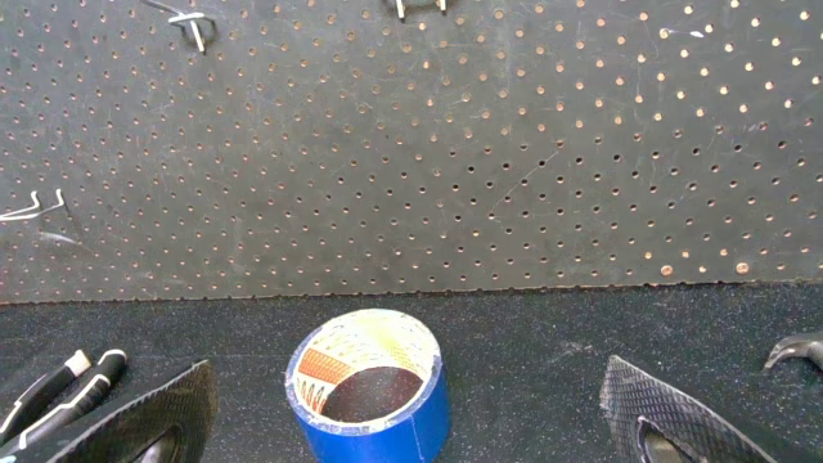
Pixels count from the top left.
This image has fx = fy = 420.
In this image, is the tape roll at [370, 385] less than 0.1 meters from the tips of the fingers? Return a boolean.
false
